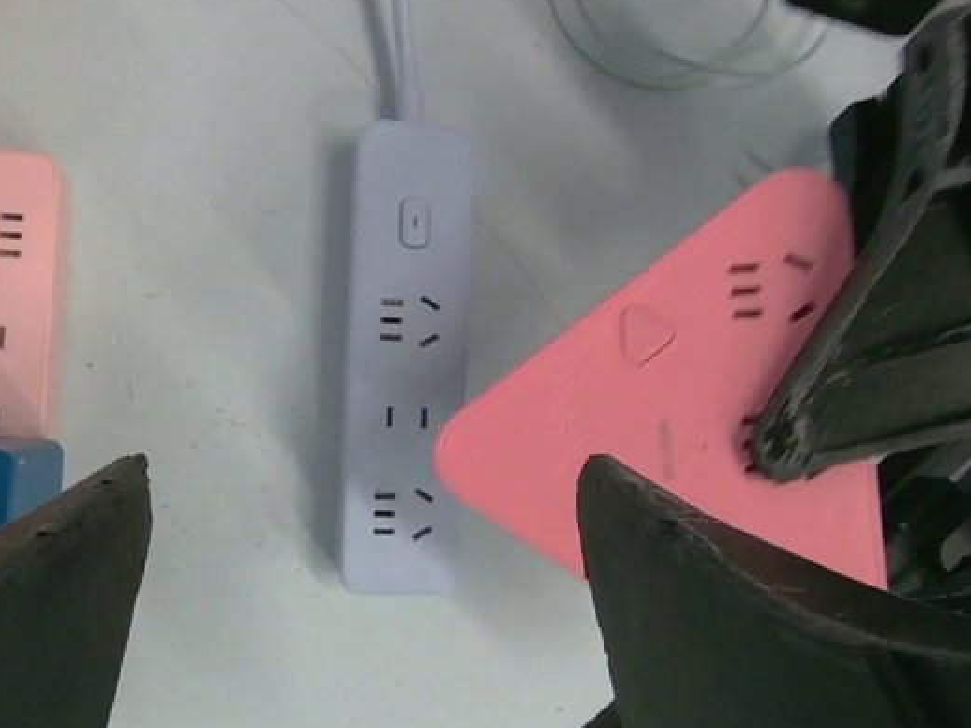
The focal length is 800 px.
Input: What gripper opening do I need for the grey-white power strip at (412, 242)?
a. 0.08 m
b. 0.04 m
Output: b
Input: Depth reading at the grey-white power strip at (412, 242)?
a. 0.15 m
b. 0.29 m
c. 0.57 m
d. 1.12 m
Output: b
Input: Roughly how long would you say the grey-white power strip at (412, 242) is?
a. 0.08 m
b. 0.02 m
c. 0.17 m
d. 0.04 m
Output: c
